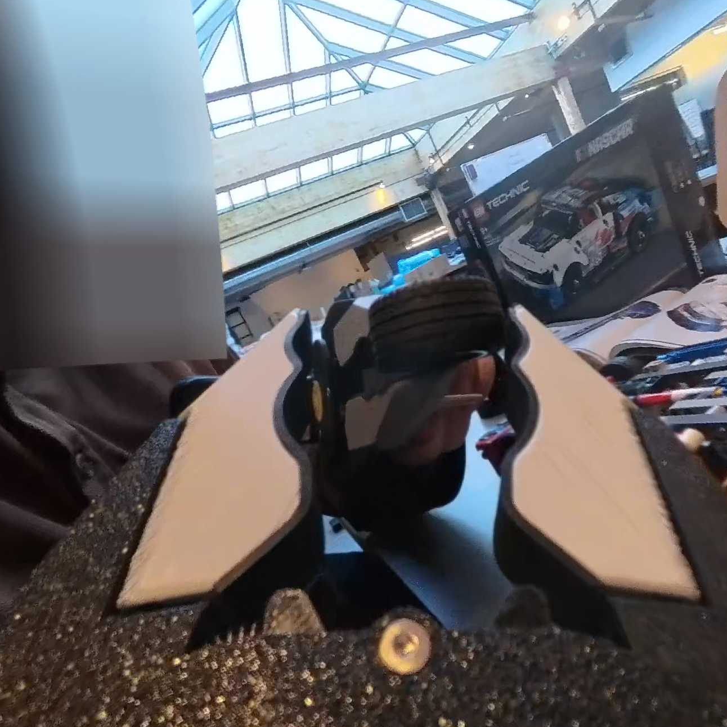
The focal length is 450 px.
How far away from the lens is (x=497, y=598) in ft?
0.82

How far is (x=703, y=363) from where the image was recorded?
246 millimetres

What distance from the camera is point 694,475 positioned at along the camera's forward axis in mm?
73

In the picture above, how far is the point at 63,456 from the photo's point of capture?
0.26 metres

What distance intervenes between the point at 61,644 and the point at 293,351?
0.228 ft

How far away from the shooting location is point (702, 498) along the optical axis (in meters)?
0.07

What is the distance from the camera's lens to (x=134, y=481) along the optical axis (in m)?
0.08

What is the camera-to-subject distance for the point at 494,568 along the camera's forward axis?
27.4 cm

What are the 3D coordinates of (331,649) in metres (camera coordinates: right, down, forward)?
(-0.003, 0.032, 0.052)

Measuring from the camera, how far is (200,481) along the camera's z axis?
0.263 ft

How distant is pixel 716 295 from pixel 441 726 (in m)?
0.55

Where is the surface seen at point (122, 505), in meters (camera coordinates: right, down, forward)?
(-0.038, 0.023, 0.077)

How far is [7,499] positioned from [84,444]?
4.4 cm

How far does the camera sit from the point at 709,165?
6.413 feet

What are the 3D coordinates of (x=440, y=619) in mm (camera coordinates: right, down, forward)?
(46, 147, 258)
